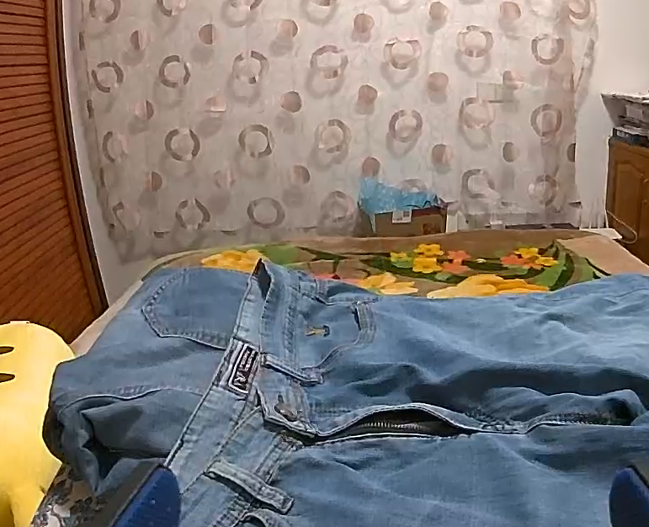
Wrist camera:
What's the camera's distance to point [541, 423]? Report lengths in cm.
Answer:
About 32.4 centimetres.
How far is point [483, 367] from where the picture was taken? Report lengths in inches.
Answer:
About 14.6 inches.
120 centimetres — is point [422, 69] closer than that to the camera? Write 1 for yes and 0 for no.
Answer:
0
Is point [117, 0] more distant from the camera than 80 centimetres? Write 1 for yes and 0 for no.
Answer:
1
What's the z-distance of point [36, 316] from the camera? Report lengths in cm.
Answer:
About 105.2 centimetres.
